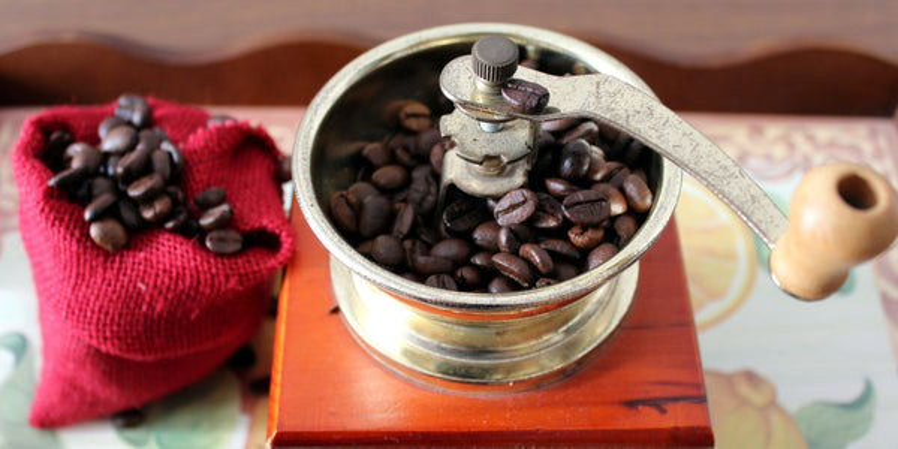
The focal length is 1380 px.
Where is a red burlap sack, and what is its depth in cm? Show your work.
Pixel: (153, 276)
Endpoints: (51, 425), (234, 123)
Span in the image = sqrt((234 - 51)^2 + (425 - 123)^2) = 353 px
Actual span ≈ 10.4 cm
Distance from the camera = focal length * actual span / span in the image = 1380 * 10.4 / 353 = 40.7 cm
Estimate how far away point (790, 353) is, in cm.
45.3
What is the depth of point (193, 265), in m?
0.395
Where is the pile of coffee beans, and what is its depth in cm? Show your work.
Pixel: (506, 226)
Endpoints: (333, 217), (653, 196)
Span in the image = sqrt((653 - 333)^2 + (217 - 196)^2) = 321 px
Actual span ≈ 8.6 cm
Distance from the camera = focal length * actual span / span in the image = 1380 * 8.6 / 321 = 37.0 cm
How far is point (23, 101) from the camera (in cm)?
53.1
